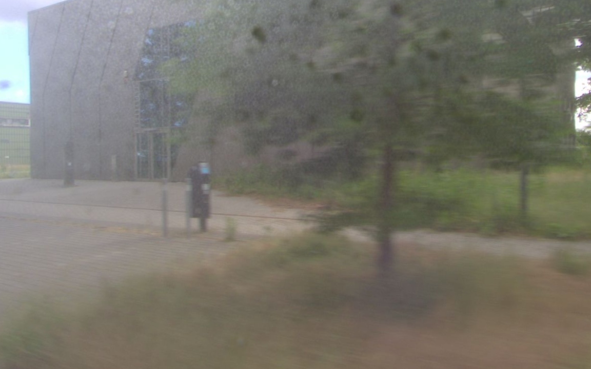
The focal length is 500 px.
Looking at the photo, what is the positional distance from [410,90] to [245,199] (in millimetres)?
12350

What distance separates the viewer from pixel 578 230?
8215 mm

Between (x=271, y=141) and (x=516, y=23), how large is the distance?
94.1 inches

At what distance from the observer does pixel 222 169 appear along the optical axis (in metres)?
22.7

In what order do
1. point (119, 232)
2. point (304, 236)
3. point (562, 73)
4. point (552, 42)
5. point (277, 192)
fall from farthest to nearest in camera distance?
point (277, 192) > point (119, 232) > point (304, 236) > point (562, 73) > point (552, 42)

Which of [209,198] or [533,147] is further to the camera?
[209,198]

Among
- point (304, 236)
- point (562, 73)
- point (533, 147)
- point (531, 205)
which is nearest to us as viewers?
point (562, 73)

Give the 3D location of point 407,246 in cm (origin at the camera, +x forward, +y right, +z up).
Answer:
(740, 165, -87)

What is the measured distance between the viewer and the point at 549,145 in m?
4.67

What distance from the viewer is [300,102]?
3.54 m

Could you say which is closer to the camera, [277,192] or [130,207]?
[130,207]

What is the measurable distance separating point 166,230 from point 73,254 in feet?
6.16

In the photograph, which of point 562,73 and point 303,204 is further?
point 303,204

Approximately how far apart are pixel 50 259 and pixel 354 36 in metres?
5.93

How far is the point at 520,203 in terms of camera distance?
396 inches

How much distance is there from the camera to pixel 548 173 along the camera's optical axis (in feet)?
14.7

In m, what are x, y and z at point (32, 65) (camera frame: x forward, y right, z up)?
(31.44, -16.20, 7.09)

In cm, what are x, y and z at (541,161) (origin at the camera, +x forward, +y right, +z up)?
(454, 226, 21)

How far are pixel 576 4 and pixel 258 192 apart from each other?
45.9ft

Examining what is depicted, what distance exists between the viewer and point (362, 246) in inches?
295

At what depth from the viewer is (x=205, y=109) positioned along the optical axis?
175 inches

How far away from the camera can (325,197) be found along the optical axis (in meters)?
13.5

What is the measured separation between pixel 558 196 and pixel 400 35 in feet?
24.5
